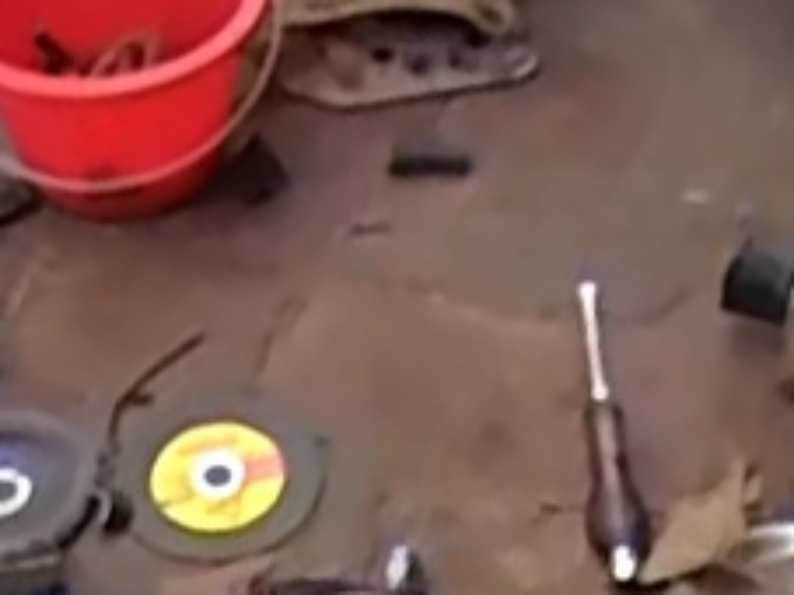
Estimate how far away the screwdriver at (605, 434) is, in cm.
104.3
